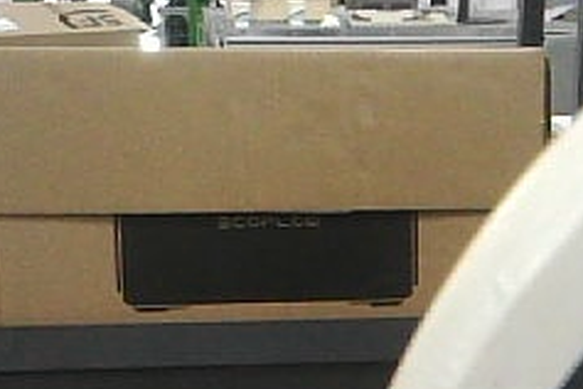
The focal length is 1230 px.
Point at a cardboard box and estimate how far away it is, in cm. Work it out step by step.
Location: (190, 185)
Edges: (252, 48), (252, 318)
Apparent size = 318 − 48 = 270 px
Actual size ≈ 21.2 cm
Depth = focal length × actual size / apparent size = 1230 × 21.2 / 270 = 96.6 cm
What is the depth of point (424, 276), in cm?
99.3
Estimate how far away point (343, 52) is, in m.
0.95
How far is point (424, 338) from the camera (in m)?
0.09
